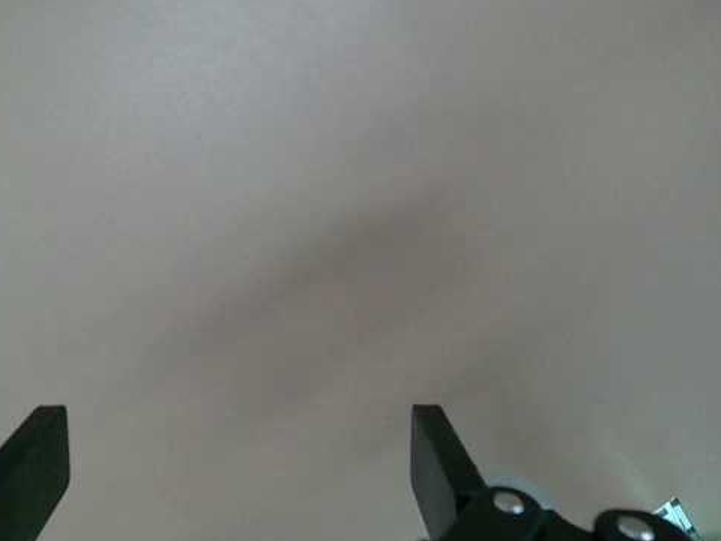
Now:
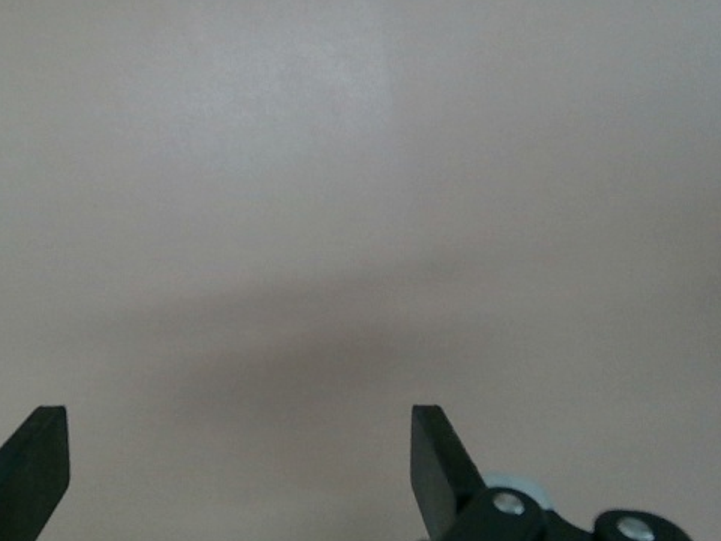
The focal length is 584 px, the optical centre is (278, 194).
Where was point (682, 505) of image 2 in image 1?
out of view
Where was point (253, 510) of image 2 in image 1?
[397, 448]
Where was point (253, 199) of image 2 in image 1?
[267, 144]
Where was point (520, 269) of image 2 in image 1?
[570, 98]
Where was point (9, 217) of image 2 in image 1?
[28, 270]
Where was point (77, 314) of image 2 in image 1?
[141, 337]
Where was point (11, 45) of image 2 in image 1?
out of view
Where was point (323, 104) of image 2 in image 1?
[298, 13]
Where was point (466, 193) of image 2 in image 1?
[483, 43]
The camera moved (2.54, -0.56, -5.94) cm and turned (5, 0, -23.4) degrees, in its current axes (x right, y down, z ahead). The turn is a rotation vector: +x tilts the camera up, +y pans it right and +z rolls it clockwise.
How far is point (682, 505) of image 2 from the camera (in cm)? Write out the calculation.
Same point in image 1: out of view, so can't triangulate
Depth by eye ≈ 60.9 cm
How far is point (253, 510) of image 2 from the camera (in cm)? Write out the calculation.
Same point in image 1: (397, 448)
Lens distortion: small
With the camera's turn undone = (397, 448) rotated by (-5, 0, 23.4) degrees = (276, 538)
Disparity in y = 538 − 510 = 28 px
Pixels from centre = 538 − 194 = 344 px
Depth = (focal length × move down − pixels from centre × move ahead) ÷ disparity = (584 × (-0.56) − 344 × (-5.94)) ÷ 28 = (-327.04 − (-2043.36)) ÷ 28 = 1716.32 ÷ 28 = 61.3 cm
